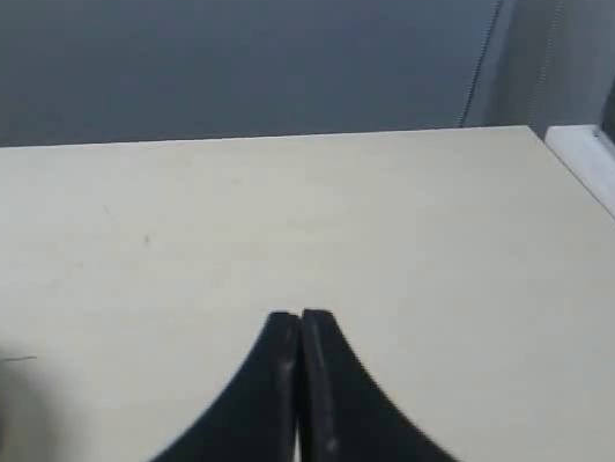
**Question:** How far off is point (x=141, y=147) from whoever took this picture?
**Answer:** 63.6 centimeters

**Question:** How far off is point (x=72, y=125) from whoever took this picture?
**Answer:** 85.0 centimeters

**Question:** How far off is point (x=609, y=254) from whoever took this picture?
**Answer:** 51.9 centimeters

